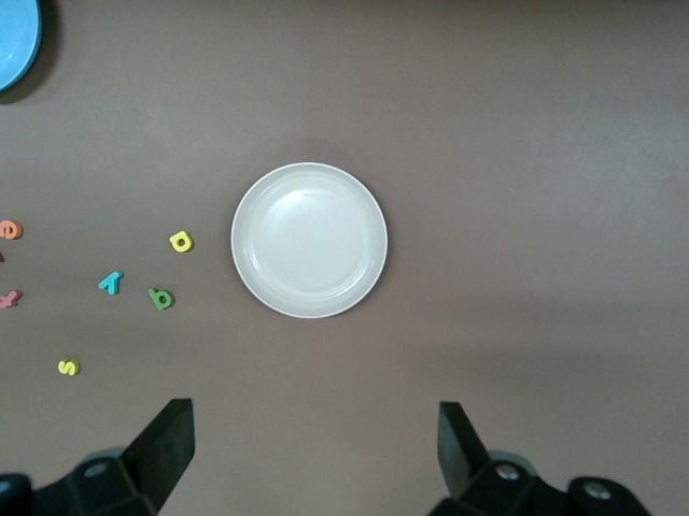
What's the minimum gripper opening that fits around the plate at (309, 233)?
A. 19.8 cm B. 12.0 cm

A. 19.8 cm

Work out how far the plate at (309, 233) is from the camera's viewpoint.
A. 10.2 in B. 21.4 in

B. 21.4 in

